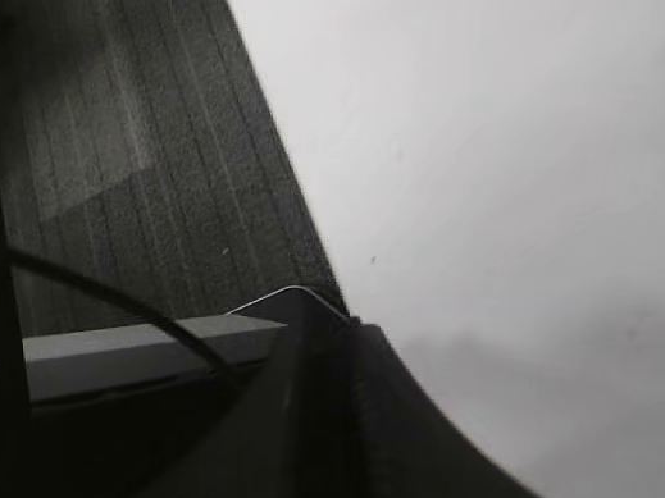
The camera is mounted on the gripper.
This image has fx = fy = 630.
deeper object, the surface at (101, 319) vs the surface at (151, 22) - The surface at (151, 22).
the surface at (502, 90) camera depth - 17.4 cm.
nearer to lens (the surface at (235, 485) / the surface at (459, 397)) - The surface at (235, 485).
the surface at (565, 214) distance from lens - 16.0 cm.
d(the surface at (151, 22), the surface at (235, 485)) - 134.2 cm.
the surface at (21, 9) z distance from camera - 143.4 cm.
